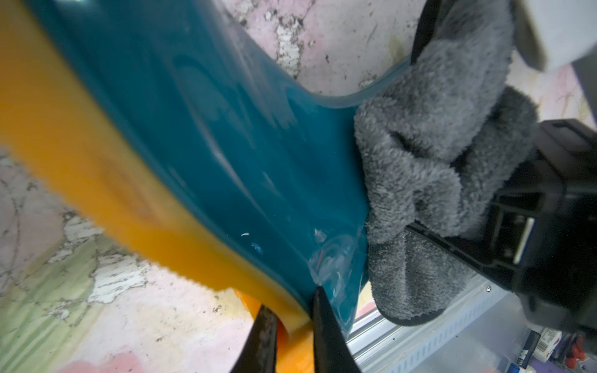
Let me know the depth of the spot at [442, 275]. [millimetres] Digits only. 130
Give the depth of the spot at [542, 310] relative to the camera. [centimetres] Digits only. 9.8
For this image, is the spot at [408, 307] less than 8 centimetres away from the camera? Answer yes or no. no
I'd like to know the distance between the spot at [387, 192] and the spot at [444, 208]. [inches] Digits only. 1.0
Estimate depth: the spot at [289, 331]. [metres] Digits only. 0.077
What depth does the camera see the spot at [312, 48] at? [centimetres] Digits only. 12.4
